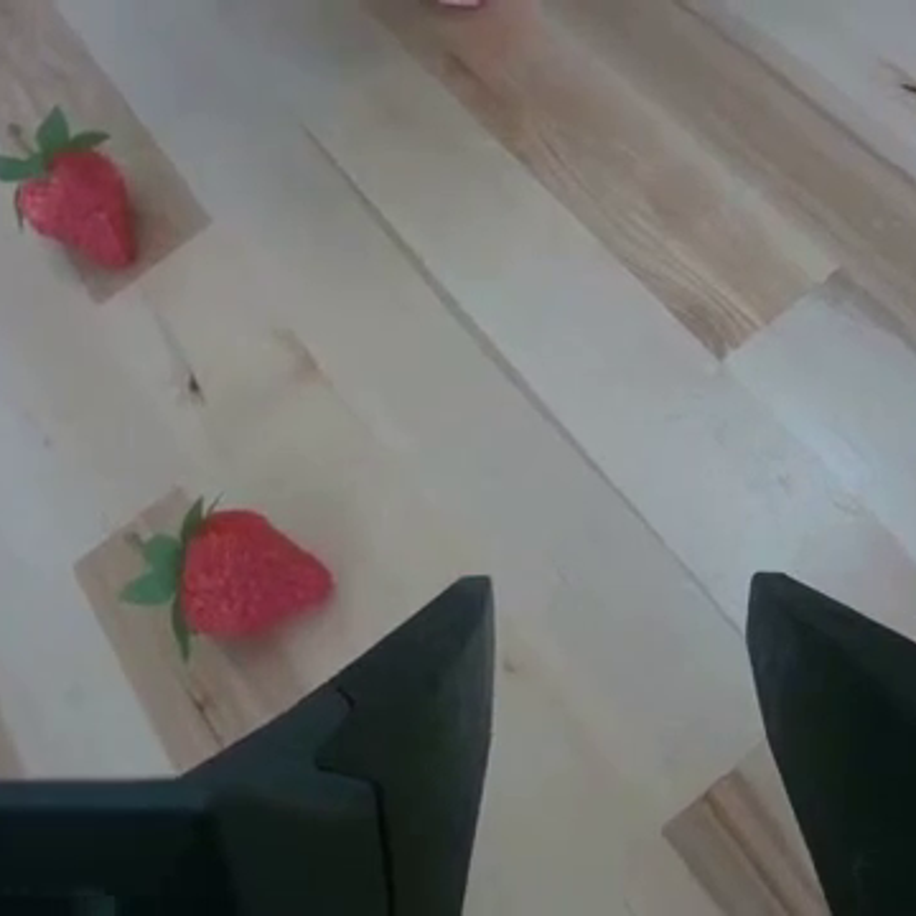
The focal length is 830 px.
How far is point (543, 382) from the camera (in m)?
0.230
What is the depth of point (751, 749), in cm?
19.0
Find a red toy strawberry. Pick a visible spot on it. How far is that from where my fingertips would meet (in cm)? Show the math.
Where the fingertips would meet: pixel (628, 605), depth: about 10.9 cm
Red toy strawberry: pixel (69, 181), depth: about 25.2 cm
Forward = object depth - fingertip depth = 25.2 - 10.9 = 14.3 cm
Right of the fingertips: about -15.8 cm
Down from the fingertips: about -10.5 cm
Total distance = sqrt(forward^2 + right^2 + down^2) = sqrt(14.3^2 + (-15.8)^2 + (-10.5)^2) = 23.8 cm
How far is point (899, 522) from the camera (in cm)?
20.2
